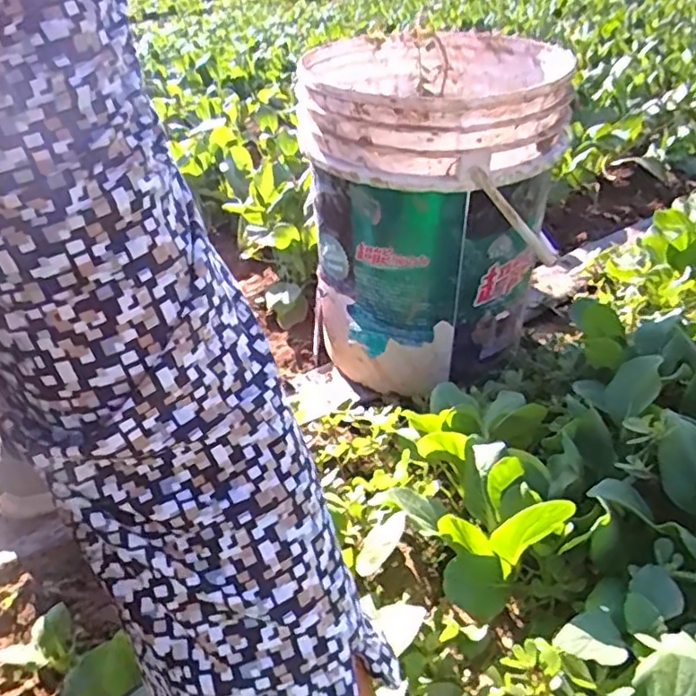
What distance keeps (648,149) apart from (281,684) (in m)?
1.458

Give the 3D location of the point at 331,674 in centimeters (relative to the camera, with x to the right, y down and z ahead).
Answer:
(-0.6, 12.1, 23.3)

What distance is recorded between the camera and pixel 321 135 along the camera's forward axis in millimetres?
636

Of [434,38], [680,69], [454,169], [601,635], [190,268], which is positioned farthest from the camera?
[680,69]

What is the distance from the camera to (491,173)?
584 millimetres

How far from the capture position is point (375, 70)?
0.795m

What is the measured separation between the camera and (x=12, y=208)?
0.191m

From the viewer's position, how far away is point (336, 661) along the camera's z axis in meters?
0.234

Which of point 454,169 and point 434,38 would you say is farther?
point 434,38

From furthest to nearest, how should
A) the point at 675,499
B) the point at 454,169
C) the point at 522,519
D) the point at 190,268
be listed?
the point at 454,169
the point at 675,499
the point at 522,519
the point at 190,268

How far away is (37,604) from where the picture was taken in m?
0.523

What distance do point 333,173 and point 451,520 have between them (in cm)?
37.2

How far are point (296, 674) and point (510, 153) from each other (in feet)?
1.644

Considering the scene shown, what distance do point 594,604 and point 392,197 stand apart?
1.320 ft

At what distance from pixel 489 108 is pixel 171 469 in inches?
17.94

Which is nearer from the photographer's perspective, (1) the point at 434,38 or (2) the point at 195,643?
(2) the point at 195,643

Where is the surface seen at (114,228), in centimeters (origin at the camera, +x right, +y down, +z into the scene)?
(-7.6, -3.9, 20.4)

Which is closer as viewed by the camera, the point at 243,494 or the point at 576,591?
the point at 243,494

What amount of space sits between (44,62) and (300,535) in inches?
7.00

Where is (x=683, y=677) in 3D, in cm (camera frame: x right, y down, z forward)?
(17.2, 16.9, 32.1)

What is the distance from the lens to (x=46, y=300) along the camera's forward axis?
20.2cm

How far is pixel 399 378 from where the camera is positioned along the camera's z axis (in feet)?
2.534

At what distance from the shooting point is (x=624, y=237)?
112.2 centimetres
